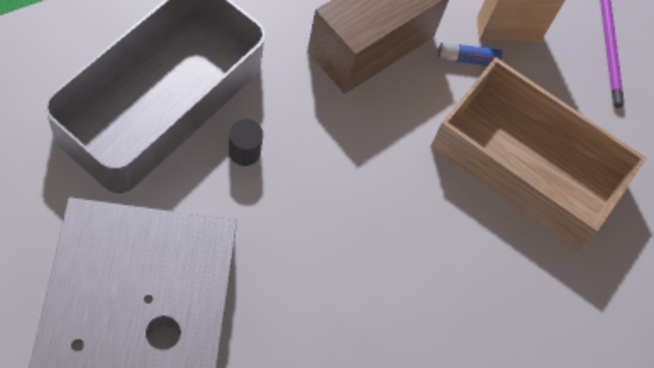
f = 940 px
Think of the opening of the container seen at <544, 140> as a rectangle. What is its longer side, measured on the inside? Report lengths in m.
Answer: 0.128
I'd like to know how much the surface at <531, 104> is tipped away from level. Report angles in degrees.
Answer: 89
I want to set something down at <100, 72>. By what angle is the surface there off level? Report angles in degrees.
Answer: 90
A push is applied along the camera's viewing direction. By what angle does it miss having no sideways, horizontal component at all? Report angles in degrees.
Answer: 26
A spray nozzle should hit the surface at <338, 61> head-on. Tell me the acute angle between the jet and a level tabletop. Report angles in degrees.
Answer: 0
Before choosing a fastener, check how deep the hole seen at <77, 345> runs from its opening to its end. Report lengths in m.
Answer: 0.005
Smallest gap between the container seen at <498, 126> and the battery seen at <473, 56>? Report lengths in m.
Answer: 0.014
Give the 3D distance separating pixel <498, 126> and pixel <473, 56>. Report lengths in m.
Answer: 0.061
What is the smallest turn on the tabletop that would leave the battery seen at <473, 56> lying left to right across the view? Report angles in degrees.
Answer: 5
